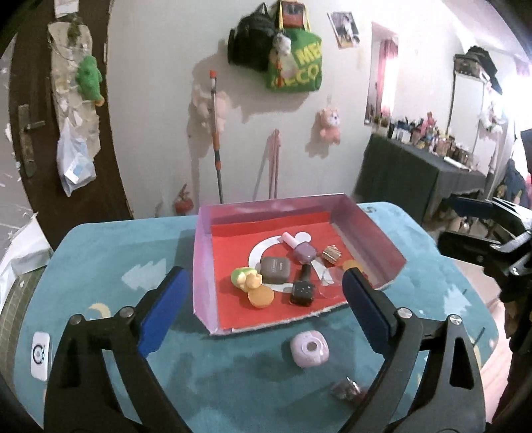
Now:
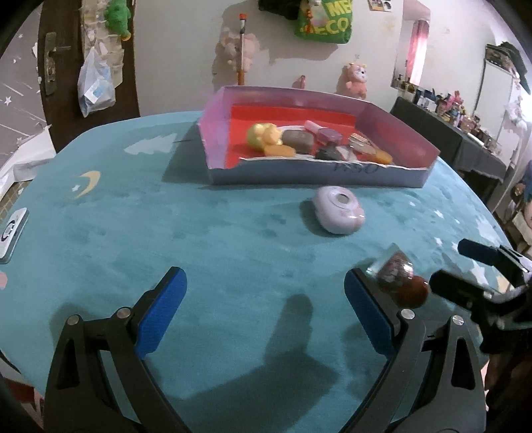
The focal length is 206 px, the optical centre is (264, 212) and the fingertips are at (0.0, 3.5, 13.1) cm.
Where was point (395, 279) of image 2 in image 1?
[346, 397]
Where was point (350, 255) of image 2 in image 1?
[318, 381]
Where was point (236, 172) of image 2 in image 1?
[230, 333]
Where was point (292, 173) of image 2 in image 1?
[273, 325]
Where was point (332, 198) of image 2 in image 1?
[303, 348]
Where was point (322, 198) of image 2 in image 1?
[296, 347]
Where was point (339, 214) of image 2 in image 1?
[309, 361]
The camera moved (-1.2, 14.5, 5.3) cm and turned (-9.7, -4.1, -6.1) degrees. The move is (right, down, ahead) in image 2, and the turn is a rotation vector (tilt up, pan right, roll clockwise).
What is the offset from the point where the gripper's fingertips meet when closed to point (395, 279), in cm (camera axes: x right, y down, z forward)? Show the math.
Same point in image 1: (346, 397)
Lens distortion: too large to triangulate
Depth ~ 12.3 cm
Right of the camera ~ 9.6 cm
Down from the camera ~ 4.9 cm
Offset = (right, down, depth) - fingertips = (9.6, 4.9, 12.3) - (0.0, 3.5, 13.1) = (9.6, 1.4, -0.8) cm
Would the fingertips close on that exact spot? no
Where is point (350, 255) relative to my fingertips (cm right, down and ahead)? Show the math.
Same point in image 1: (318, 381)
Lens distortion: too large to triangulate
Depth ~ 15.9 cm
Right of the camera ~ 7.3 cm
Down from the camera ~ 3.6 cm
Offset = (right, down, depth) - fingertips = (7.3, 3.6, 15.9) - (0.0, 3.5, 13.1) = (7.3, 0.1, 2.8) cm
Would the fingertips close on that exact spot? no
